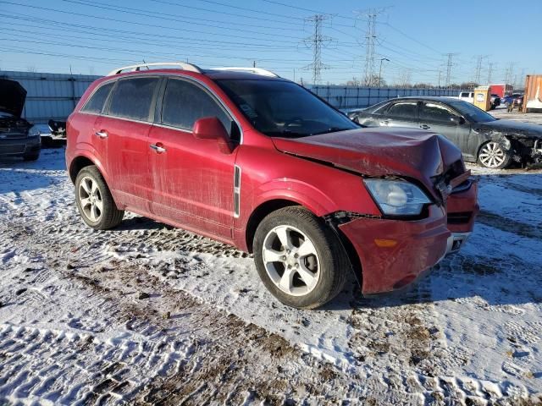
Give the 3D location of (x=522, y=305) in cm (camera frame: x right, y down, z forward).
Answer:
(194, 79, 329)

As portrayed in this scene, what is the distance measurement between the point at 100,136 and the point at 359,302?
3.29 metres

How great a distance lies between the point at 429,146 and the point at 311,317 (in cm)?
158

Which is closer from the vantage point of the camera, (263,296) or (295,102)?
(263,296)

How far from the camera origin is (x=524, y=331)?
2.94 metres

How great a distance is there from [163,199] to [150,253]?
1.97 ft

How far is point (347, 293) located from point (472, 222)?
121cm

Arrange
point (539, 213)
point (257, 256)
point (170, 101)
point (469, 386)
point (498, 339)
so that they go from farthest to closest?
point (539, 213) → point (170, 101) → point (257, 256) → point (498, 339) → point (469, 386)

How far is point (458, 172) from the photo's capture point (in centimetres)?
371

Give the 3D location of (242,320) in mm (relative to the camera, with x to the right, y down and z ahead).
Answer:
(-205, 854, 3084)

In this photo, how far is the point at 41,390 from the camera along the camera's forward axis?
92.4 inches

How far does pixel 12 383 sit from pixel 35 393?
19 cm

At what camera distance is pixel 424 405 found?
226 centimetres

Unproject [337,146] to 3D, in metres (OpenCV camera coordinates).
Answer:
(0.49, -0.41, 3.14)

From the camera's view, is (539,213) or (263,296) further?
(539,213)

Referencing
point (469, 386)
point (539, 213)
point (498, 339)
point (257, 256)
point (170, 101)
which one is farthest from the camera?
point (539, 213)

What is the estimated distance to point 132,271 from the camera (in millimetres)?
3889

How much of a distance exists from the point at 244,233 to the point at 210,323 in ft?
2.61

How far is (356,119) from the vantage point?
10.4 meters

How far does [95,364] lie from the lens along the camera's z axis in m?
2.56

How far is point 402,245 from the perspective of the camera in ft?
9.26

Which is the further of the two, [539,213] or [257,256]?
[539,213]

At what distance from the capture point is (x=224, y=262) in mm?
4082
